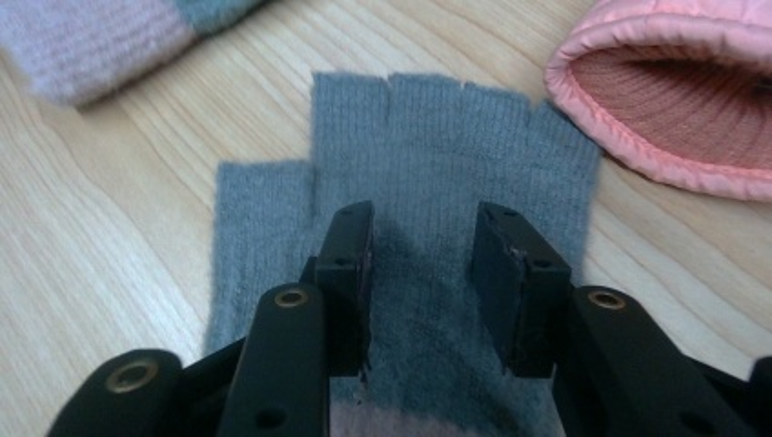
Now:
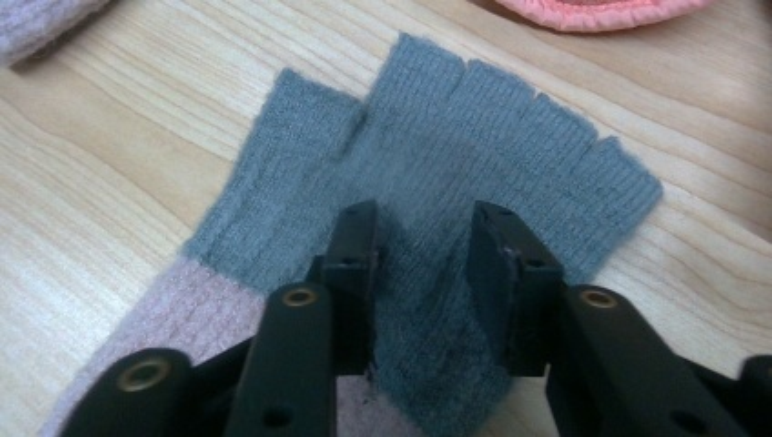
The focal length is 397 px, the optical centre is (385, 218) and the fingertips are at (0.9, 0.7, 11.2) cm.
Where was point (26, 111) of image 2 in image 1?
[76, 153]
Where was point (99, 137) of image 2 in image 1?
[137, 197]
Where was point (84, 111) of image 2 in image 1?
[129, 165]
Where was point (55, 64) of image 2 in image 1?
[115, 109]
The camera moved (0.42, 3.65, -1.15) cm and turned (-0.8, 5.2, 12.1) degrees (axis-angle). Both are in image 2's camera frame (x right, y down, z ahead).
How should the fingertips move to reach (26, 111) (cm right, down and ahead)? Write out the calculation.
In image 1: (76, 153)
Lens distortion: small
With the camera's turn undone = (76, 153) rotated by (0.8, -5.2, -12.1) degrees = (5, 218)
Disparity in y = 218 − 111 = 107 px
Pixels from centre = 218 − 218 = 0 px
Depth = (focal length × move down − pixels from centre × move ahead) ÷ disparity = (397 × 3.65 − 0 × (-1.15)) ÷ 107 = (1449.05 − 0) ÷ 107 = 1449.05 ÷ 107 = 13.5 cm
Right of the camera = (x − centre x) × depth ÷ focal length = (26 − 385) × 13.5 ÷ 397 = -12.2 cm
Down from the camera = (y − centre y) × depth ÷ focal length = (111 − 218) × 13.5 ÷ 397 = -3.6 cm
From the fingertips = (right, down, depth) − fingertips = (-12.2, -3.6, 13.5) − (0.9, 0.7, 11.2) = (-13.1, -4.3, 2.3) cm
Is that point where the fingertips would close? no
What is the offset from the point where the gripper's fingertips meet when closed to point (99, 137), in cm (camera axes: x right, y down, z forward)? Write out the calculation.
In image 1: (137, 197)
Lens distortion: small
With the camera's turn undone = (137, 197) rotated by (0.8, -5.2, -12.1) degrees = (85, 250)
Disparity in y = 250 − 137 = 113 px
Pixels from centre = 250 − 218 = 32 px
Depth = (focal length × move down − pixels from centre × move ahead) ÷ disparity = (397 × 3.65 − 32 × (-1.15)) ÷ 113 = (1449.05 − (-36.8)) ÷ 113 = 1485.85 ÷ 113 = 13.1 cm
Right of the camera = (x − centre x) × depth ÷ focal length = (99 − 385) × 13.1 ÷ 397 = -9.4 cm
Down from the camera = (y − centre y) × depth ÷ focal length = (137 − 218) × 13.1 ÷ 397 = -2.7 cm
From the fingertips = (right, down, depth) − fingertips = (-9.4, -2.7, 13.1) − (0.9, 0.7, 11.2) = (-10.3, -3.4, 1.9) cm
Is that point where the fingertips would close? no
